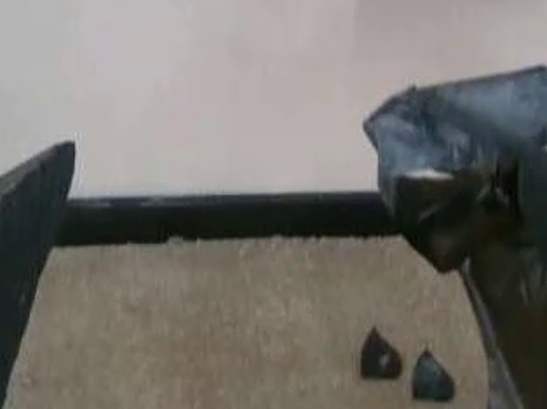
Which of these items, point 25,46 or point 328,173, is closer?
point 25,46

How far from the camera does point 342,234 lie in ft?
2.339

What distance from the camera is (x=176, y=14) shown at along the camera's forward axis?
54.0cm

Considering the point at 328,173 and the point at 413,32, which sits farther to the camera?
the point at 328,173

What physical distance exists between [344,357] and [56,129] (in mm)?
360

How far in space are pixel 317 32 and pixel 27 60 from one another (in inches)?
11.54

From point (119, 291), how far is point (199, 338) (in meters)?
0.104

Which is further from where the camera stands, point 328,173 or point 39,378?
point 328,173

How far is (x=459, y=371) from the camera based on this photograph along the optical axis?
62.6 cm

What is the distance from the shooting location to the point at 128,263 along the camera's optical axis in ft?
2.169

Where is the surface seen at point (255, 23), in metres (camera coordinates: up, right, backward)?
(0.136, -0.018, -0.555)

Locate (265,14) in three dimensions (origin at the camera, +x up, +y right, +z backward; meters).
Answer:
(0.141, -0.007, -0.552)

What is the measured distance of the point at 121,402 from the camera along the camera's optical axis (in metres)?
0.565

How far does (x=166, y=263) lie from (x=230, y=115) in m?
0.159

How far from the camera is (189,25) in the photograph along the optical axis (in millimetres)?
548

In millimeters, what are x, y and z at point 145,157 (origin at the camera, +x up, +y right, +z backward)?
(40, -143, -625)

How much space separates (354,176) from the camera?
0.675m

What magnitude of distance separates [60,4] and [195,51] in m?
0.135

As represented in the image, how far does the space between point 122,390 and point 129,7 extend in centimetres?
28.7

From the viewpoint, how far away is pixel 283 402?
58.4 centimetres

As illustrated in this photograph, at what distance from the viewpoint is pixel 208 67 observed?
1.888 ft
